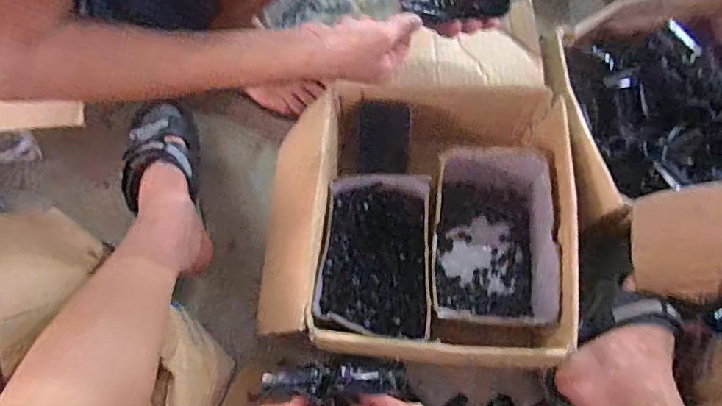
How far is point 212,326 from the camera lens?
0.674 m

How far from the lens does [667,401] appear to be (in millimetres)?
515

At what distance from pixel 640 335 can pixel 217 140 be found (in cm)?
61.8

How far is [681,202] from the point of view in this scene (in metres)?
0.512

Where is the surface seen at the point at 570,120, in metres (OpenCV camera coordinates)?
(0.258, -0.102, 0.612)

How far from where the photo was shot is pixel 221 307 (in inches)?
26.96

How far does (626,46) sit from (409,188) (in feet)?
1.191

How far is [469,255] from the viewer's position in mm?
681

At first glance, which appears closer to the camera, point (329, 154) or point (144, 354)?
point (144, 354)

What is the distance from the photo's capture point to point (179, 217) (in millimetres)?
637

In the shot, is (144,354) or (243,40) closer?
(243,40)

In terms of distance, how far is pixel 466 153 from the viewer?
641mm

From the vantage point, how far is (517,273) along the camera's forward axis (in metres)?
0.663

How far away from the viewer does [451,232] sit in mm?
695

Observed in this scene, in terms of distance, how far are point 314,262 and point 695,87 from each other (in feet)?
1.724

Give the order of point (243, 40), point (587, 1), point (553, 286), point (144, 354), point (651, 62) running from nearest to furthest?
1. point (243, 40)
2. point (144, 354)
3. point (553, 286)
4. point (651, 62)
5. point (587, 1)

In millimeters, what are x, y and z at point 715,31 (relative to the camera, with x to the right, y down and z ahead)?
(519, -252, 728)

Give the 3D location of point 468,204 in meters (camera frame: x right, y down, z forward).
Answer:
(0.151, 0.003, 0.699)

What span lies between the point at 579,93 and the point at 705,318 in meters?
0.328

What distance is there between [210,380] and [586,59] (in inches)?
25.93

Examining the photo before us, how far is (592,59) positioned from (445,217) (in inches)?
12.04

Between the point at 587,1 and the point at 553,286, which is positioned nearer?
the point at 553,286

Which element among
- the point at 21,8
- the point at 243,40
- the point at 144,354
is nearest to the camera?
the point at 21,8
